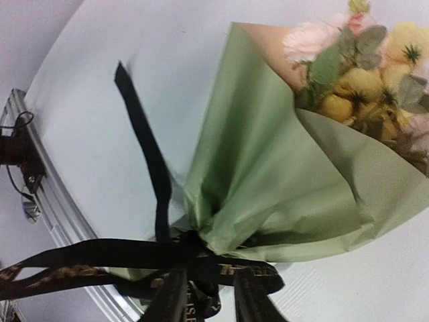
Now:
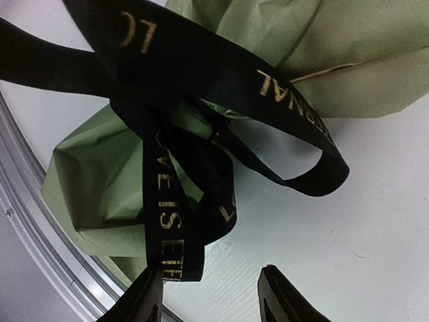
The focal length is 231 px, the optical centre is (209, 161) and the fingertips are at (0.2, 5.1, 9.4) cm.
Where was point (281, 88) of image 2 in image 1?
[234, 268]
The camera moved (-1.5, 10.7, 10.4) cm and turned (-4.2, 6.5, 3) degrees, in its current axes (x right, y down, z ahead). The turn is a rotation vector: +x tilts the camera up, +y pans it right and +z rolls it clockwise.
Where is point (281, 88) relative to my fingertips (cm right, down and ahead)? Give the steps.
In image 1: (234, 268)
Lens distortion: too large to triangulate
Depth ≈ 8.6 cm
Right of the camera ≈ 2.8 cm
Down from the camera ≈ -2.9 cm
From the fingertips = (right, down, depth) − fingertips = (2.8, -2.9, 8.6) − (0.2, 5.1, 9.4) = (2.6, -8.0, -0.8) cm
Would the fingertips close on that exact spot? no
